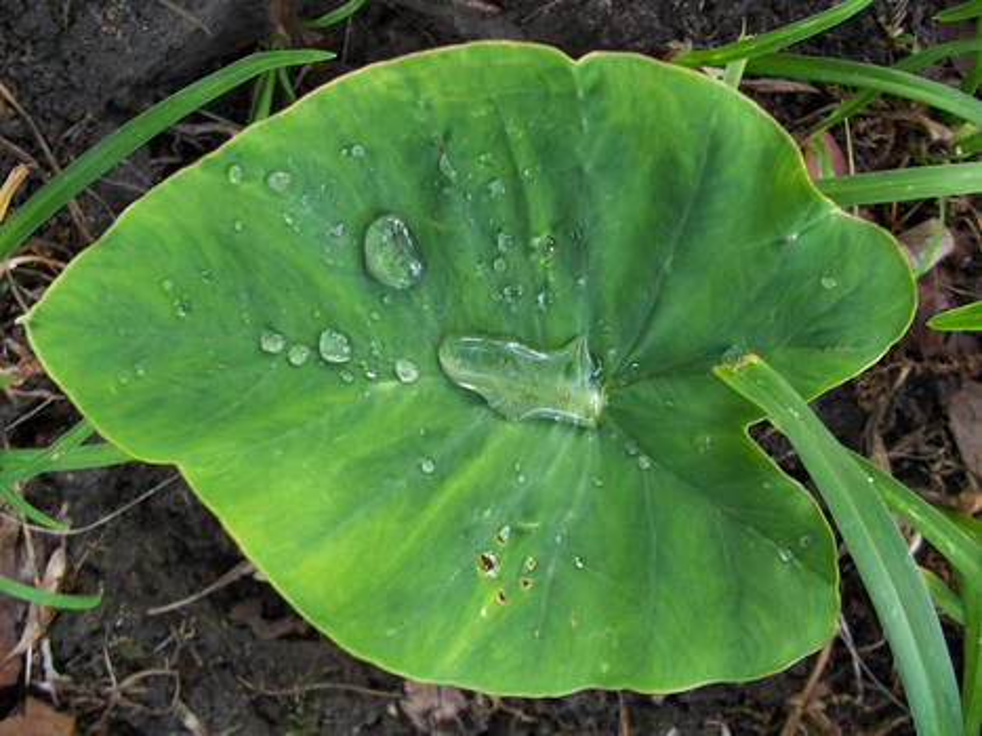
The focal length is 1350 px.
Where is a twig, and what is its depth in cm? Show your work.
Position in the image: (207, 589)
Endpoints: (148, 615), (253, 566)
Apparent span = sqrt((253 - 148)^2 + (615 - 566)^2) = 116 px
Physical span ≈ 3.3 cm
Depth = focal length * physical span / apparent span = 1350 * 3.3 / 116 = 38.4 cm
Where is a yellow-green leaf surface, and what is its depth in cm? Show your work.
Position in the image: (491, 364)
Endpoints: (62, 282), (875, 358)
Apparent span = sqrt((875 - 62)^2 + (358 - 282)^2) = 817 px
Physical span ≈ 17.9 cm
Depth = focal length * physical span / apparent span = 1350 * 17.9 / 817 = 29.6 cm
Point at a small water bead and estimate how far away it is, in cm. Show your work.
Position in the image: (392, 253)
Endpoints: (379, 217), (404, 287)
Apparent span = sqrt((404 - 379)^2 + (287 - 217)^2) = 74 px
Physical span ≈ 1.6 cm
Depth = focal length * physical span / apparent span = 1350 * 1.6 / 74 = 29.2 cm
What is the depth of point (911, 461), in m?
0.421
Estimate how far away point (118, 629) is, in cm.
38.3
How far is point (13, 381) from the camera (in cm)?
36.2
